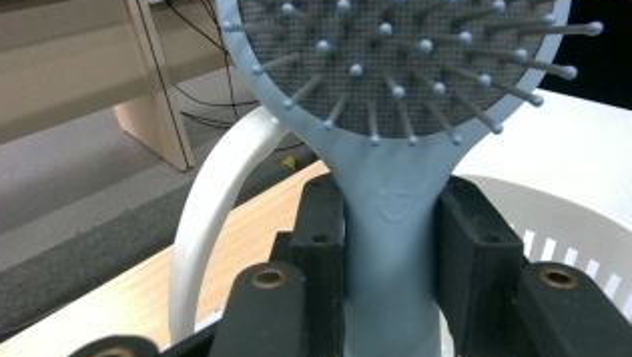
- Euclidean point [73, 29]–the basket at [618, 269]: 145 centimeters
- the basket at [618, 269] z-depth: 14 centimeters
- direct distance point [187, 89]–point [59, 297]: 130 centimeters
- point [442, 239] compared to point [596, 233], nearer: point [442, 239]
- depth to point [498, 79]: 8 centimeters
- point [73, 29] range from camera: 128 centimeters
- camera-to-point [187, 89] distance: 227 centimeters
